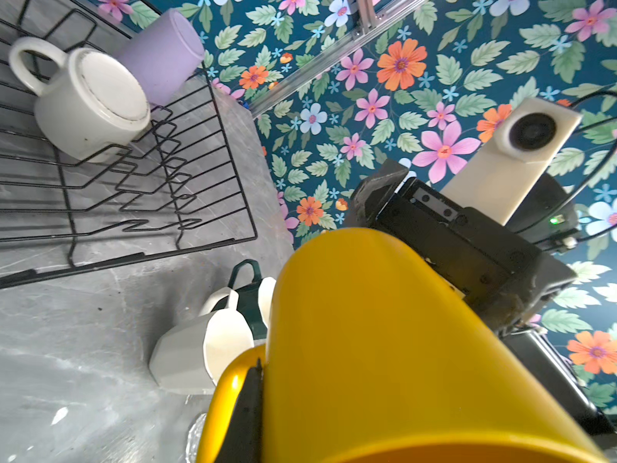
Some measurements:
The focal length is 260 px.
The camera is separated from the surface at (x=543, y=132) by 18.7 cm.
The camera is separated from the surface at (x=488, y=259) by 20.6 cm.
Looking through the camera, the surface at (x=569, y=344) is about 66.2 cm away.
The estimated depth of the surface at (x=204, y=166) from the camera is 51.8 cm.
